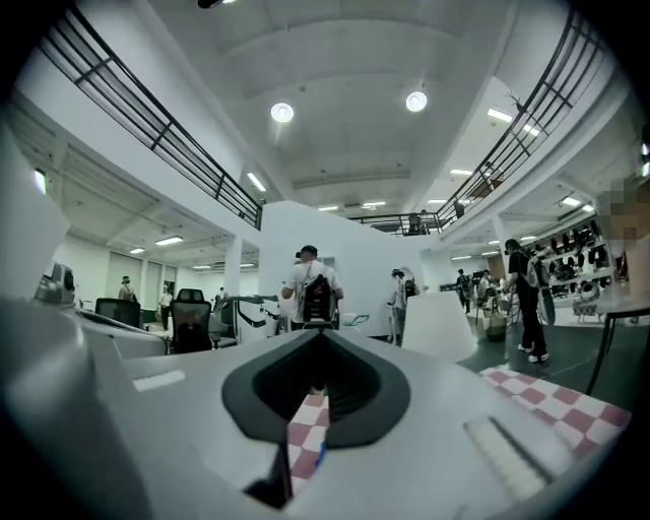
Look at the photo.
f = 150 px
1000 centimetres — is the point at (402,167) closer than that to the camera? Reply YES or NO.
YES
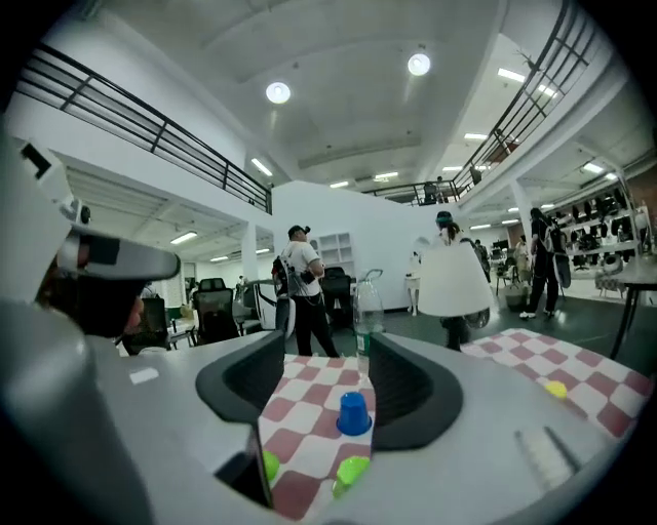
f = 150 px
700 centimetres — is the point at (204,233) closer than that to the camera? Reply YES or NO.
YES
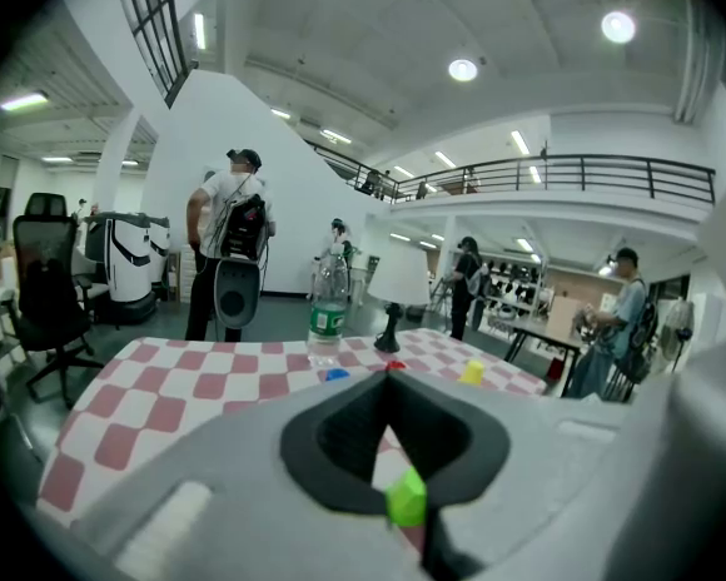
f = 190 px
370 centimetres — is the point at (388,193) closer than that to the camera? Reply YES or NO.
NO
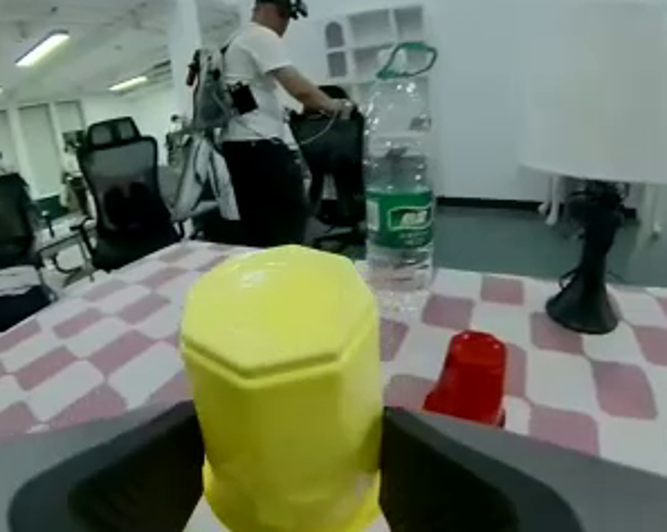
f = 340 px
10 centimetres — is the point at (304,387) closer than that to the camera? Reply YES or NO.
YES
